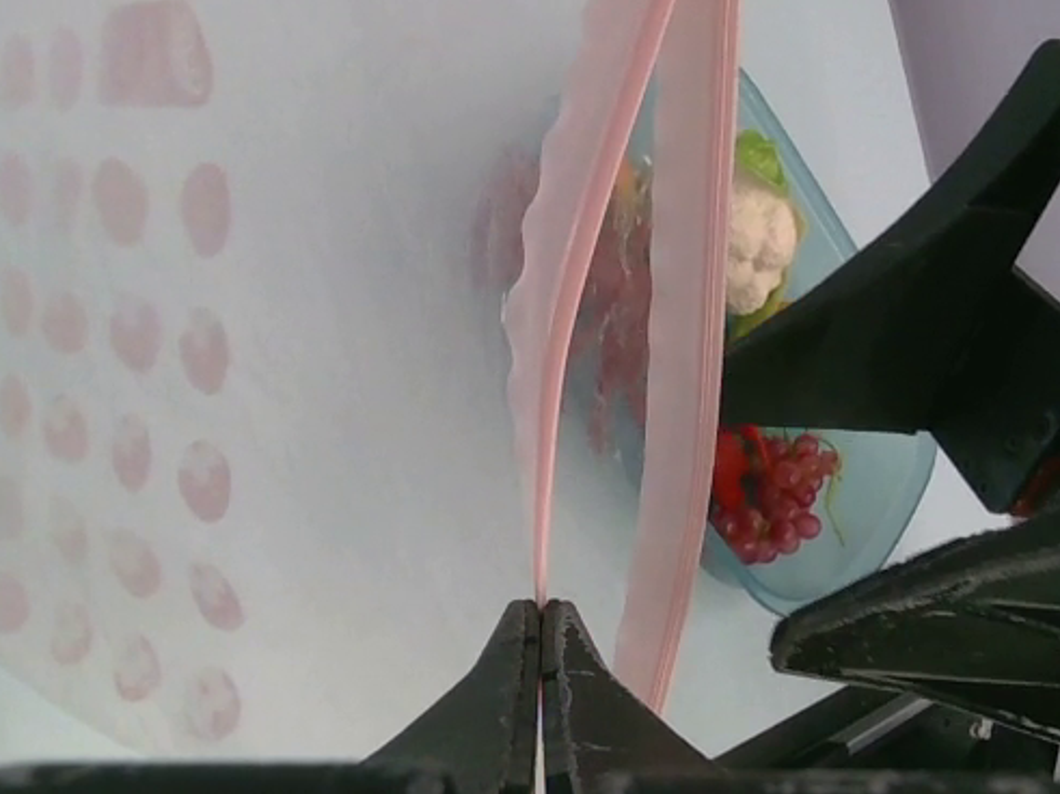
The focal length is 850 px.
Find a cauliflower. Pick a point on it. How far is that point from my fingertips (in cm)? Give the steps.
Where the fingertips would meet: pixel (538, 616), depth ≈ 14.9 cm
Cauliflower: pixel (760, 216), depth ≈ 51.2 cm
Ahead = object depth - fingertip depth = 51.2 - 14.9 = 36.3 cm
Right of the fingertips ≈ 13.1 cm
Down from the fingertips ≈ -20.0 cm
Distance = √(ahead² + right² + down²) = √(36.3² + 13.1² + (-20.0)²) = 43.5 cm
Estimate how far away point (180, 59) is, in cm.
42.9
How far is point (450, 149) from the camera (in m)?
0.513
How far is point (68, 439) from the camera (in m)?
0.386
